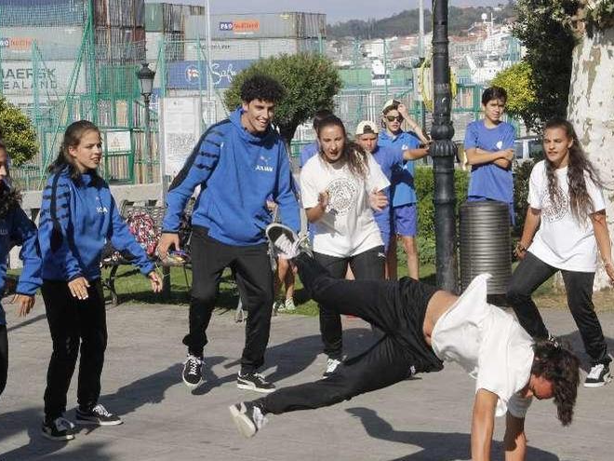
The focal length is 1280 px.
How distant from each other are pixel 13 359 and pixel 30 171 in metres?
23.3

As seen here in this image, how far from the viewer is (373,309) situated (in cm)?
631

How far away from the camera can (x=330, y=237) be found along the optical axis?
8.98 m

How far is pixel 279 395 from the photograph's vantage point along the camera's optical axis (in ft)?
20.5

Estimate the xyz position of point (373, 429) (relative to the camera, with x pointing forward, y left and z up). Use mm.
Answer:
(7475, -390, -1167)

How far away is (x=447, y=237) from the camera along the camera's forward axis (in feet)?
36.2

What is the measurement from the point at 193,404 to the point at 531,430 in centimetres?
228

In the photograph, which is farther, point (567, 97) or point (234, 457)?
point (567, 97)

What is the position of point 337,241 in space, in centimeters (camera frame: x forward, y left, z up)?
(894, -21, -8)

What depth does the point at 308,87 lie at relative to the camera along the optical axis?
52563 millimetres

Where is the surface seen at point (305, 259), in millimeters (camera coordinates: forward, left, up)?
(7152, 8, -162)

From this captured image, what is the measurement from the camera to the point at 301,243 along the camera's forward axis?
754cm

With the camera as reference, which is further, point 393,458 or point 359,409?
point 359,409

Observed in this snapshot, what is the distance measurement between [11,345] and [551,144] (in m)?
5.10

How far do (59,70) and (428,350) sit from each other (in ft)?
170

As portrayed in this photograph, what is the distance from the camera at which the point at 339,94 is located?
50902mm

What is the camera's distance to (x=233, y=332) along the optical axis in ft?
37.1

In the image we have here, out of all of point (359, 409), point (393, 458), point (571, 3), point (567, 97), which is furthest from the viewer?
point (567, 97)

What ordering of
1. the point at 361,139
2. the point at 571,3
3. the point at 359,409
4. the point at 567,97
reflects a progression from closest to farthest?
1. the point at 359,409
2. the point at 361,139
3. the point at 571,3
4. the point at 567,97

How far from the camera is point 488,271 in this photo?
11885mm

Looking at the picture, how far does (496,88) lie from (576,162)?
3.15m

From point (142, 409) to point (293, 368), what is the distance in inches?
64.4

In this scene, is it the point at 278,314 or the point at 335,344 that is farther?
the point at 278,314
